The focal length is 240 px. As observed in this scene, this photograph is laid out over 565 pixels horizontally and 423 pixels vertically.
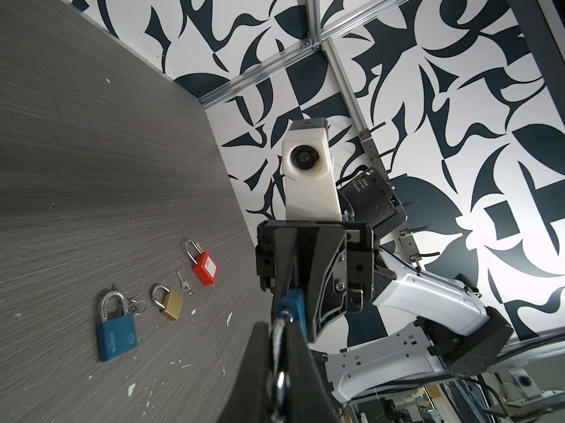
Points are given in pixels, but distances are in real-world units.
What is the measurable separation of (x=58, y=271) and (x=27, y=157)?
4.54 inches

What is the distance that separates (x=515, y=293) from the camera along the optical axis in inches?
27.84

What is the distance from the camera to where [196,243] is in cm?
46.3

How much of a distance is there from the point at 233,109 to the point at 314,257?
2.523 feet

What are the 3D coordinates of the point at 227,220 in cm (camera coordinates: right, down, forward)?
(-14.9, 2.2, 64.1)

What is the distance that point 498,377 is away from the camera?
704 mm

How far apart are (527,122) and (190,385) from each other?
998mm

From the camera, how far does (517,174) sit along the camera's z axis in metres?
0.69

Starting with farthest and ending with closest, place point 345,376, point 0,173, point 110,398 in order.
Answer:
point 345,376
point 110,398
point 0,173

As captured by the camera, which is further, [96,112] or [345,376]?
[345,376]

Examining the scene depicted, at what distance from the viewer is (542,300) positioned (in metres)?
0.70

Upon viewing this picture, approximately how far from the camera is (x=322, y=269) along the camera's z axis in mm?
163

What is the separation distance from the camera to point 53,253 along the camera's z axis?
8.99 inches

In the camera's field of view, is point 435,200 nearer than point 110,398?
No

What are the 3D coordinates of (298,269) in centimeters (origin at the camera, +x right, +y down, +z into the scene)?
(1.2, 4.0, 18.0)

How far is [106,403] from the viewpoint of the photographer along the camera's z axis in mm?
231

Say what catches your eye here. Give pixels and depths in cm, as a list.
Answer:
- loose silver key (184, 284): 39.1 cm

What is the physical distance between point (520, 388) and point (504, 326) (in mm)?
532
